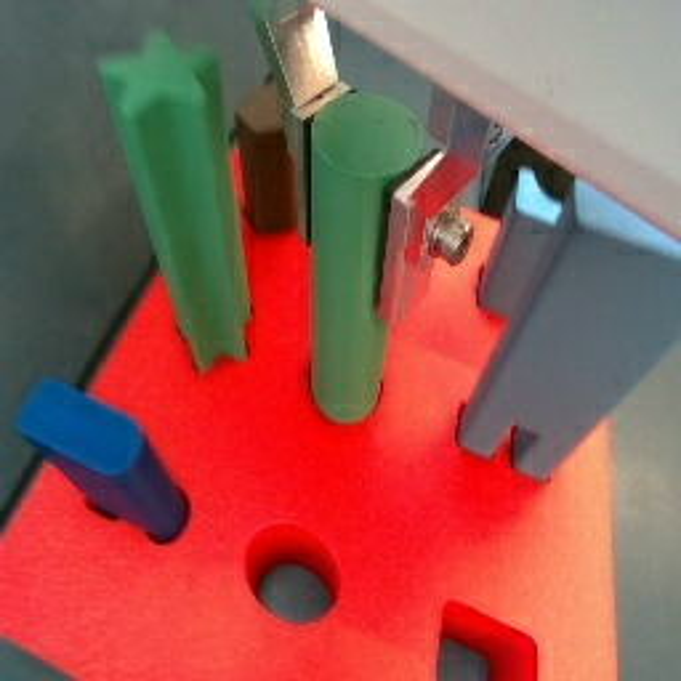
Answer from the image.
the green star-topped peg, width
Answer:
30 mm
